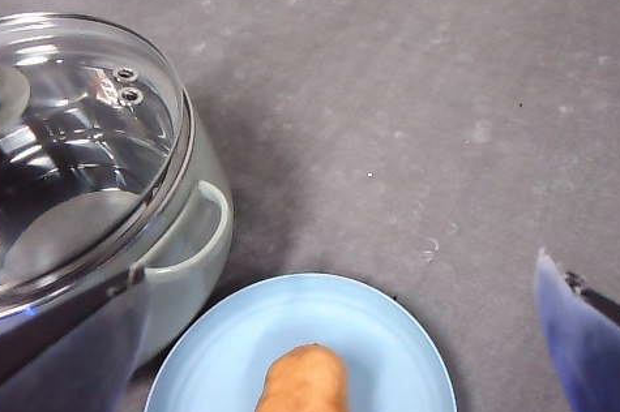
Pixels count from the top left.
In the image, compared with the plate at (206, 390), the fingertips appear higher.
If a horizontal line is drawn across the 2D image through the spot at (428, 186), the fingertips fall below it.
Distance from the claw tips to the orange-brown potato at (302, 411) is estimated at 0.240 m.
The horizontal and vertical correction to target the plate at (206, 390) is 0.094 m left and 0.214 m down.
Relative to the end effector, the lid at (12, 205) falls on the left.
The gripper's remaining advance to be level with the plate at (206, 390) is 0.205 m.
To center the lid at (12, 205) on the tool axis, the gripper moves 0.267 m left and 0.128 m down.
